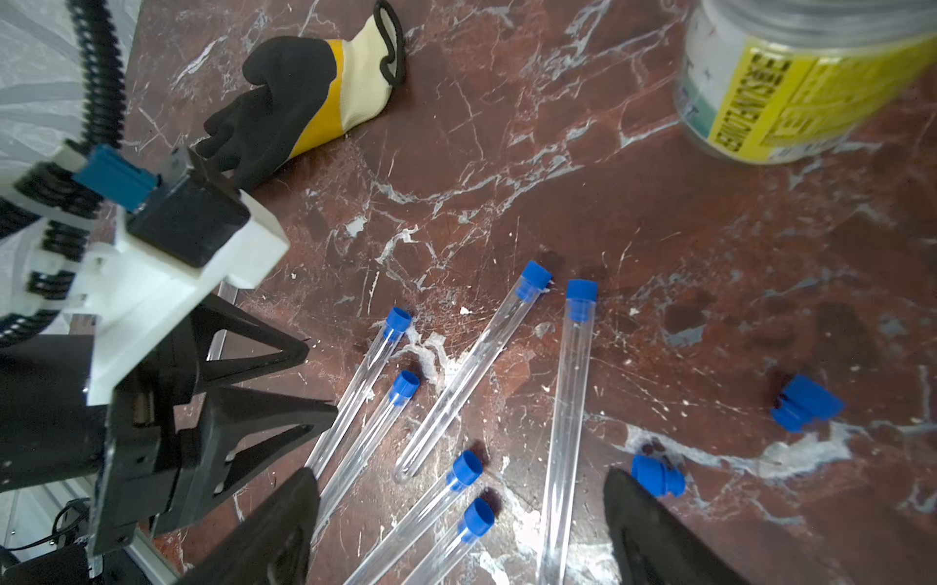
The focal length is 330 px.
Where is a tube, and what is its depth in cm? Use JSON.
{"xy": [532, 283], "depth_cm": 18.9}
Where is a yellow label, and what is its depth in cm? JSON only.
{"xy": [798, 98], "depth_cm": 11.7}
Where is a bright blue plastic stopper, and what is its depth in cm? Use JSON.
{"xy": [662, 480], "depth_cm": 15.2}
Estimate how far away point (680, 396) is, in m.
0.16
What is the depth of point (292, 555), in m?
0.08
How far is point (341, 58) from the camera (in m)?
0.28
